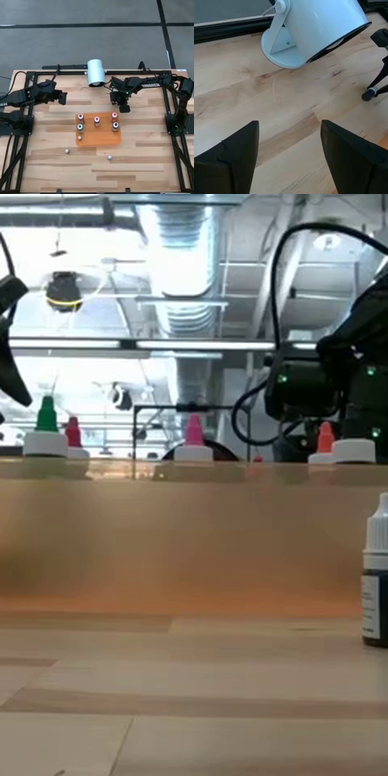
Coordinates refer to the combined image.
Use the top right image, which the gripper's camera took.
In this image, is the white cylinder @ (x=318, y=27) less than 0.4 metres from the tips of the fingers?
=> yes
